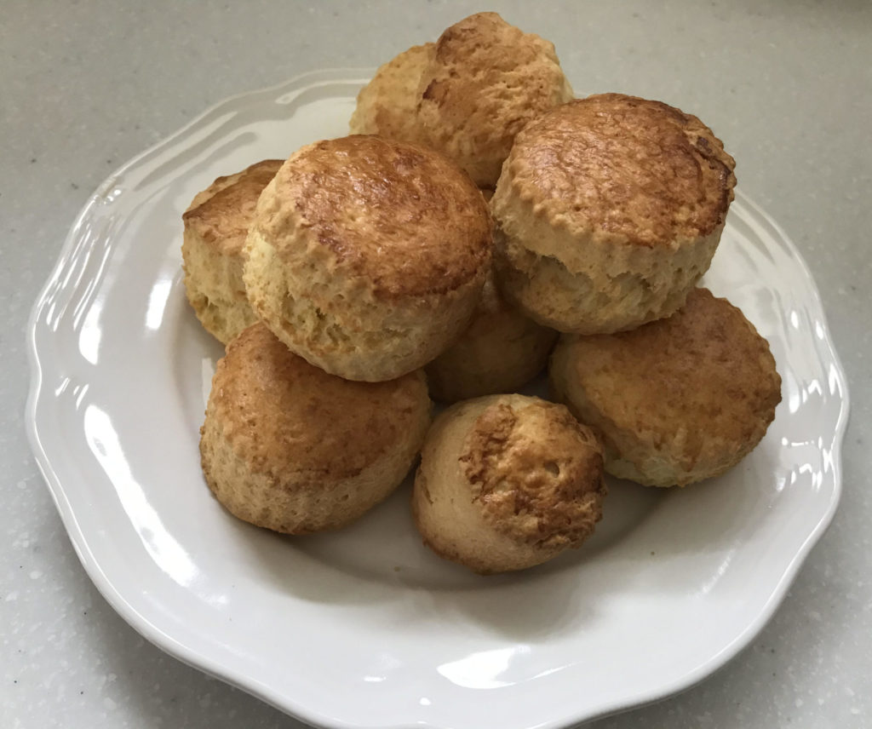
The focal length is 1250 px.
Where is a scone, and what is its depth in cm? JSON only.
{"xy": [367, 255], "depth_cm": 31.3}
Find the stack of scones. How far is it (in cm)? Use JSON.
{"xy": [474, 310], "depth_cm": 35.1}
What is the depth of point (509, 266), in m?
0.35
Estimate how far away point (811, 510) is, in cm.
35.9
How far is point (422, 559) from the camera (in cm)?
35.6
